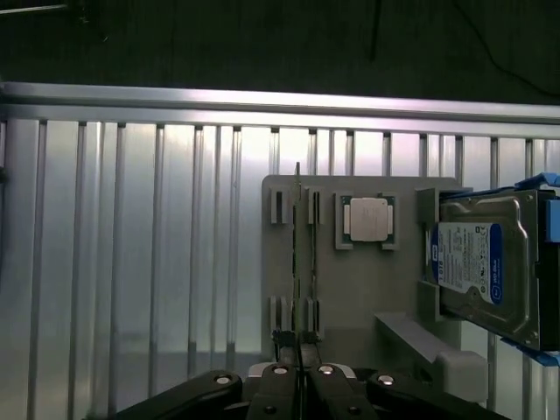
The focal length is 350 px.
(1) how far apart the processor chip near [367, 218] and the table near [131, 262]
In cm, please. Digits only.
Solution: 24.3
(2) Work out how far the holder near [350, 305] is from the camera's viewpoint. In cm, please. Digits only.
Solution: 35.2
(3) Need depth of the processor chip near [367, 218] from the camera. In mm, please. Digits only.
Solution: 341
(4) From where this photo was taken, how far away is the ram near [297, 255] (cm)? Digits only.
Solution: 34.7
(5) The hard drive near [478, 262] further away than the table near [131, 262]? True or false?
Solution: False.
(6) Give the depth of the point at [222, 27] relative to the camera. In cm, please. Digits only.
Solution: 119.8
